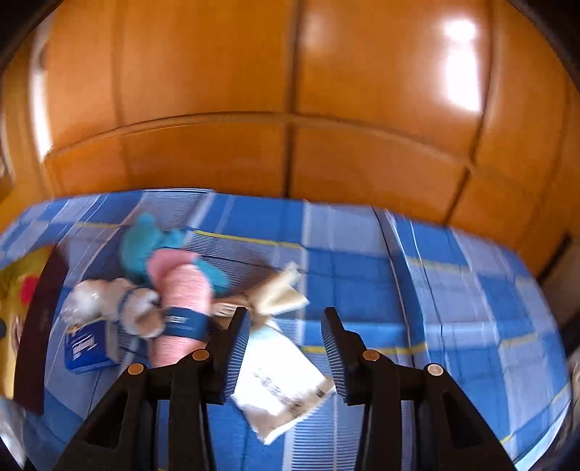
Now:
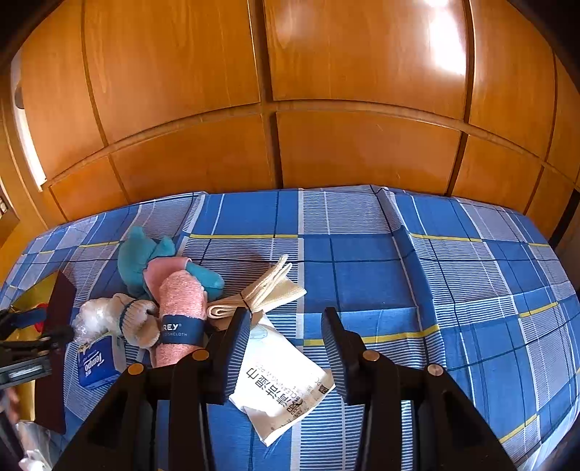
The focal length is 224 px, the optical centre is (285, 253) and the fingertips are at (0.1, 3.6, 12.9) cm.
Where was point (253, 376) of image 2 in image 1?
[259, 375]
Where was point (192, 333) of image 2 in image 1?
[197, 328]
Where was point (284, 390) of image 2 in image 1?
[285, 390]
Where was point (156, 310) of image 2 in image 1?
[159, 301]
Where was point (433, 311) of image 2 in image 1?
[422, 332]
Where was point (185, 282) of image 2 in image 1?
[193, 276]
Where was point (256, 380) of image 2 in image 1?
[260, 379]
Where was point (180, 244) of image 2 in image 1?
[185, 238]
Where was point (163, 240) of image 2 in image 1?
[173, 231]
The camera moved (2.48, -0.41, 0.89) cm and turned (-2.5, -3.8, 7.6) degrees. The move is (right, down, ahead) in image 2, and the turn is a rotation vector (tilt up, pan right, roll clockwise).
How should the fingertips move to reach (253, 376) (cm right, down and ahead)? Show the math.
Same point in image 1: (259, 375)
Lens distortion: noticeable, but triangulation still works here
Without the rotation = (259, 375) rotated by (2.5, 3.8, -7.6) degrees = (290, 364)
Parallax in x = 290 - 253 = 37 px
Pixels from centre = 290 - 285 = 5 px
Depth = (focal length * move right - pixels from centre * move ahead) / parallax = (224 * 2.48 - 5 * 0.89) / 37 = (555.52 - 4.45) / 37 = 551.07 / 37 = 14.9 cm
Right of the camera: about -2.4 cm
Down from the camera: about 9.3 cm
From the fingertips = (right, down, depth) - fingertips = (-2.4, 9.3, 14.9) - (0.1, 3.6, 12.9) = (-2.5, 5.7, 2.0) cm
Would the fingertips close on that exact spot? no
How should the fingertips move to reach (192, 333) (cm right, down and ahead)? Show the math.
Same point in image 1: (197, 328)
Lens distortion: too large to triangulate
Estimated depth: about 17.2 cm
Right of the camera: about -8.0 cm
Down from the camera: about 6.9 cm
From the fingertips = (right, down, depth) - fingertips = (-8.0, 6.9, 17.2) - (0.1, 3.6, 12.9) = (-8.1, 3.3, 4.3) cm
Would the fingertips close on that exact spot? no
